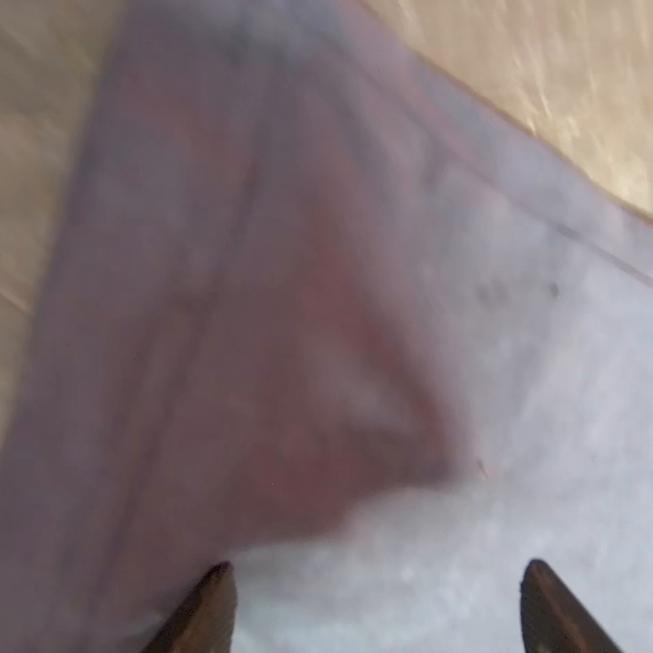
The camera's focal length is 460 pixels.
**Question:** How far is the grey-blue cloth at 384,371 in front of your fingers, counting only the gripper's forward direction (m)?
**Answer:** 0.030 meters

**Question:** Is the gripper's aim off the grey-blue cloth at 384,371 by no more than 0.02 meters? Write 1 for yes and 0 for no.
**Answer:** 0

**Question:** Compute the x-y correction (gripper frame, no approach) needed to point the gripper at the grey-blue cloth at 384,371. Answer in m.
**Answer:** 0.003 meters to the right, 0.031 meters up

